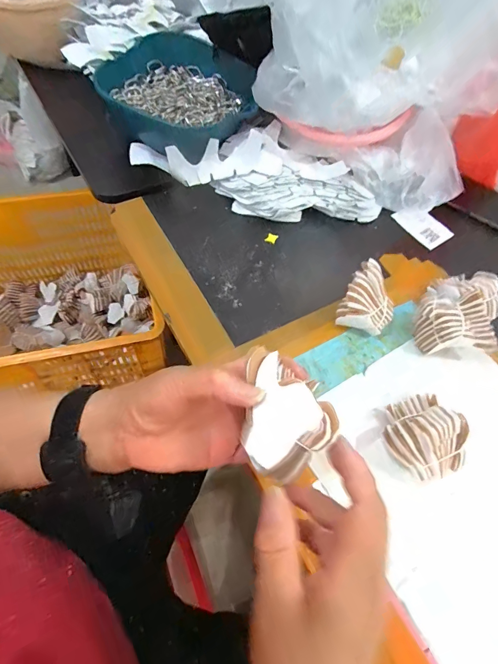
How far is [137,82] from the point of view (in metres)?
0.544

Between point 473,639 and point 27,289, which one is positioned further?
point 27,289

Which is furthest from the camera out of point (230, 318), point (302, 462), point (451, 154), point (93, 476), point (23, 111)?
point (23, 111)

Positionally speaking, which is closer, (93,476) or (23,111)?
(93,476)

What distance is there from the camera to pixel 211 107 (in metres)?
0.533

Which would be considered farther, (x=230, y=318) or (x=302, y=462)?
(x=230, y=318)

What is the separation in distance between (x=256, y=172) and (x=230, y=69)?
20.4cm

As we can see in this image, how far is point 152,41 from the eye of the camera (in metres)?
0.558

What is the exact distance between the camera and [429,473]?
331 mm

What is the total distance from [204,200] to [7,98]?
1331 mm

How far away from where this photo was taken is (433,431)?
12.87 inches

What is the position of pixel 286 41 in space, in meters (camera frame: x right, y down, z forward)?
(0.045, -0.352, 0.433)

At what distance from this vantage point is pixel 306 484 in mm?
258

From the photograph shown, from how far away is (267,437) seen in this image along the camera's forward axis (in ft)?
0.734

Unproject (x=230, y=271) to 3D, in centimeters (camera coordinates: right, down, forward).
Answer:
(-2.4, -7.8, 46.0)

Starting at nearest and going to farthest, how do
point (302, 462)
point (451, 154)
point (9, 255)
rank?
point (302, 462), point (451, 154), point (9, 255)

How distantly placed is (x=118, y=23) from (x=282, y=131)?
0.340m

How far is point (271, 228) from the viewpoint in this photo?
0.507m

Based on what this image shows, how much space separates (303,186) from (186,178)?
0.555 ft

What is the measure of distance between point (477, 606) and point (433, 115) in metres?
0.554

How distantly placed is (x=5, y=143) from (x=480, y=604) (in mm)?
1823

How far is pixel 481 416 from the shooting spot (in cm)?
40.8

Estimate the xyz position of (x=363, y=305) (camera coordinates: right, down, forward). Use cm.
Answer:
(12.7, -3.0, 39.6)
